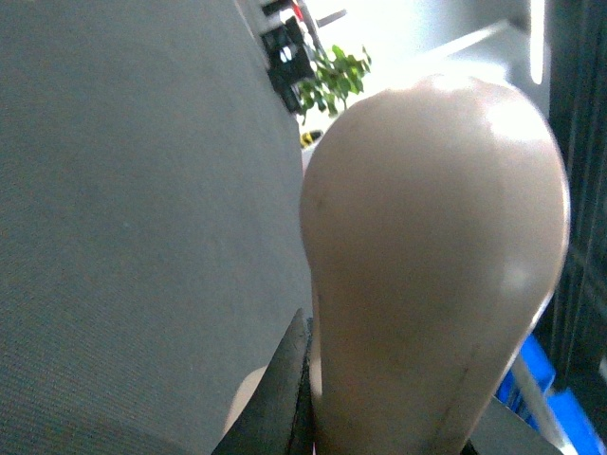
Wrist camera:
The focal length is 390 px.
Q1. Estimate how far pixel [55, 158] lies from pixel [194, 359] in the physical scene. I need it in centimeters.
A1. 17.8 centimeters

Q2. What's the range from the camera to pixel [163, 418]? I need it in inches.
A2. 10.0 inches

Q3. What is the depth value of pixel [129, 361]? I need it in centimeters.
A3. 24.4 centimeters

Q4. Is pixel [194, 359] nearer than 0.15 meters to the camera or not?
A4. No

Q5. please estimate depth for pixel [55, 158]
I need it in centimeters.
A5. 24.9 centimeters

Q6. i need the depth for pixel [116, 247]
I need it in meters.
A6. 0.271 meters

